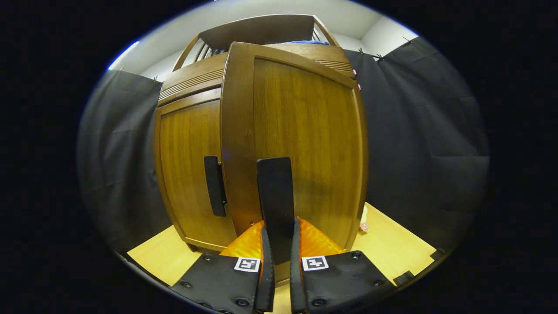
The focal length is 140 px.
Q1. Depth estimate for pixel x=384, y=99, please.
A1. 29.2 in

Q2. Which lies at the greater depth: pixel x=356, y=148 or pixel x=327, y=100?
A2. Pixel x=356, y=148

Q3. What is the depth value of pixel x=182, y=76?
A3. 10.0 in

